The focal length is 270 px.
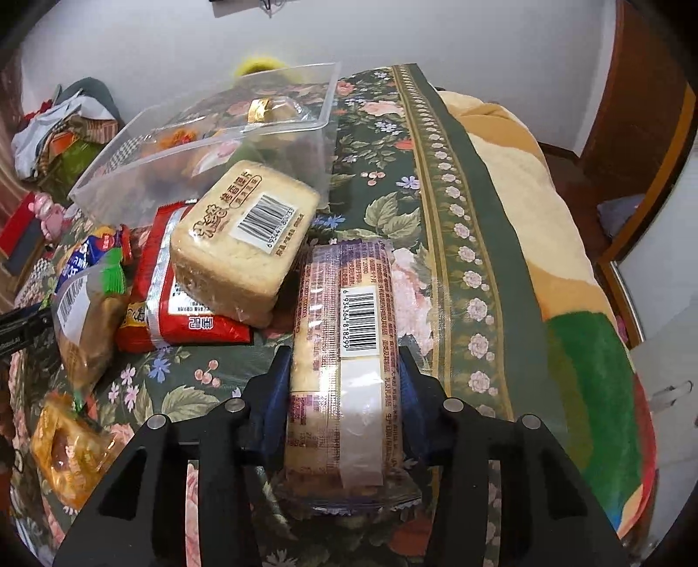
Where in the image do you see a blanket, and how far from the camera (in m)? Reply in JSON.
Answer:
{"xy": [545, 218], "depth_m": 0.168}

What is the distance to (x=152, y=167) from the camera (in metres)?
0.139

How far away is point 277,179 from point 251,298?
67 mm

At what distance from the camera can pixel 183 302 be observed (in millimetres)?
124

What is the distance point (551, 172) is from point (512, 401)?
5.988 feet

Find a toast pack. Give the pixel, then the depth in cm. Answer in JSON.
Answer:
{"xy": [244, 244], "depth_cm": 10.9}

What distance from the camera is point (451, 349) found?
0.382ft

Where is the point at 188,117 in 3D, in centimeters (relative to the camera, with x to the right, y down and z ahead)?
(-18.6, -21.0, 24.0)

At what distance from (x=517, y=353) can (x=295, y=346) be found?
4.11 inches

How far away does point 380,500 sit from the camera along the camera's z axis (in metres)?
0.072

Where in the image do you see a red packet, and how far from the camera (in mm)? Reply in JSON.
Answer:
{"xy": [183, 305], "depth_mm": 123}

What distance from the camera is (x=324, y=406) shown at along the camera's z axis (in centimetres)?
8.8

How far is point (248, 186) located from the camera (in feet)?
0.405

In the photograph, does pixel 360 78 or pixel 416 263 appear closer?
pixel 416 263

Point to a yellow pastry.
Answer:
[65,449]

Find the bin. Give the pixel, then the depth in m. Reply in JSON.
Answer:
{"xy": [209, 144], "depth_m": 0.131}

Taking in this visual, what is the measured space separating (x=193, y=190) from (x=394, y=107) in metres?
0.261

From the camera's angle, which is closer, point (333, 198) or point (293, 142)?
point (293, 142)

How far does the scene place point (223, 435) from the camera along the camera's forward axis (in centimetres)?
6.1

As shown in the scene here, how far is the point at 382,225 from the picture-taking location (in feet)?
0.537

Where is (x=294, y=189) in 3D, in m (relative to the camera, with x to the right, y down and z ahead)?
(-0.025, -0.053, 0.135)

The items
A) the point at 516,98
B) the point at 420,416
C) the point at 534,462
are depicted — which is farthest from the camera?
the point at 516,98
